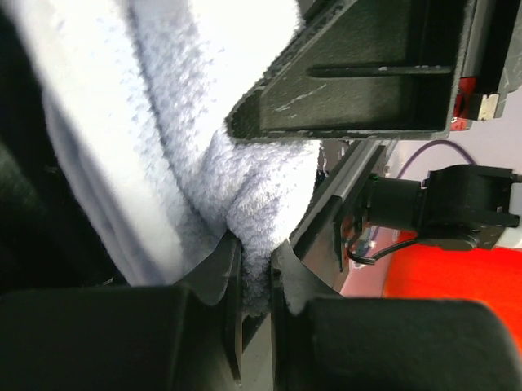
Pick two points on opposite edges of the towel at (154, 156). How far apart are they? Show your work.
Physical span ≈ 9.1 cm
Edges: (57, 156), (317, 156)
Span in the image = 317 − 57 = 260 px
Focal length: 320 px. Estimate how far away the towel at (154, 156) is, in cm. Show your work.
Depth = focal length × physical span / span in the image = 320 × 9.1 / 260 = 11.2 cm
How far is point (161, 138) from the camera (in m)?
0.12
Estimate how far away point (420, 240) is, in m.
0.35
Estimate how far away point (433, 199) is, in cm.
34.4
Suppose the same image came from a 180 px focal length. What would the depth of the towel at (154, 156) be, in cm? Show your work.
Depth = focal length × physical span / span in the image = 180 × 9.1 / 260 = 6.3 cm
